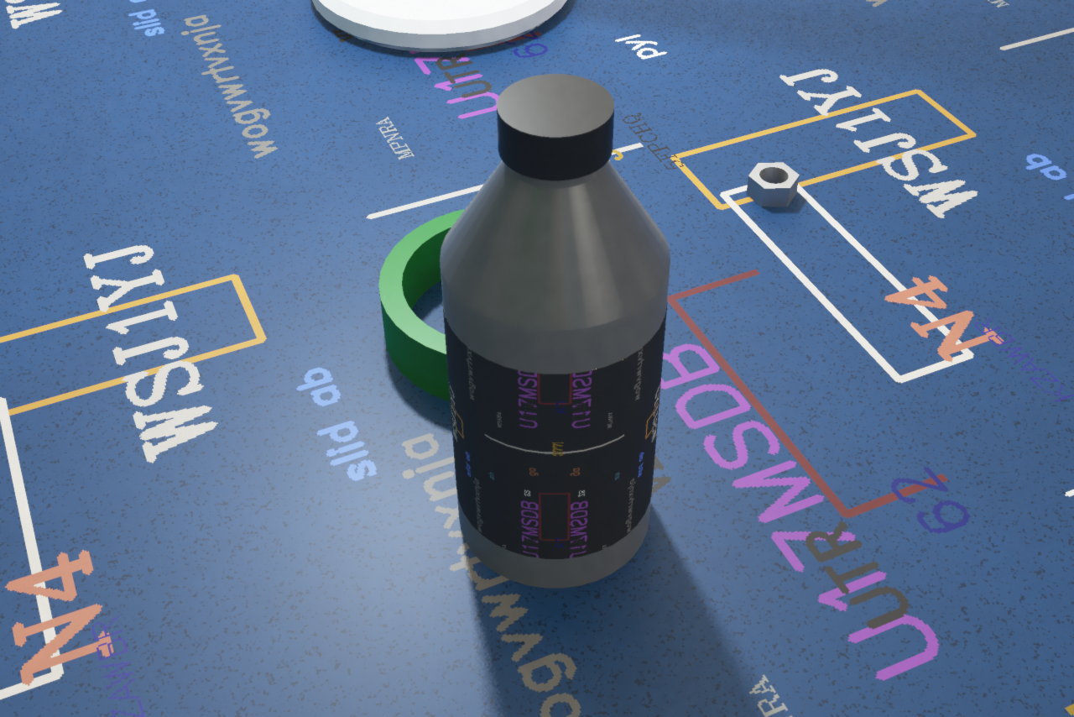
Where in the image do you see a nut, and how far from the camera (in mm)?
[772,185], 557 mm

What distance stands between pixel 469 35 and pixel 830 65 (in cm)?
18.2

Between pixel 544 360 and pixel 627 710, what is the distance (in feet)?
0.367

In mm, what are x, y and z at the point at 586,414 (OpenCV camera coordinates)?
(14, 16, 361)

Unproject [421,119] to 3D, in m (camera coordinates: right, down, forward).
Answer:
(-0.055, -0.114, 0.615)

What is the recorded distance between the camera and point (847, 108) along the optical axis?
0.619 meters

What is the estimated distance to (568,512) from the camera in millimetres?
388

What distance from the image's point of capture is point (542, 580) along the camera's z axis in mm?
411

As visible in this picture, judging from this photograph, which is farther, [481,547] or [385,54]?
[385,54]

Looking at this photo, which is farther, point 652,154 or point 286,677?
point 652,154

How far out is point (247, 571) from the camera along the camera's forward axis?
1.376 feet

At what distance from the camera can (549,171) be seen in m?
0.325

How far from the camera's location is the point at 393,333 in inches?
18.82

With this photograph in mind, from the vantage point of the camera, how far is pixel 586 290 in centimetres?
33.7

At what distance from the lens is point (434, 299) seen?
1.701 ft

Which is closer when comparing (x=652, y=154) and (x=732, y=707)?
(x=732, y=707)

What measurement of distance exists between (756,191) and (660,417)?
0.141m

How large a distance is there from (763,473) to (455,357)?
136 mm
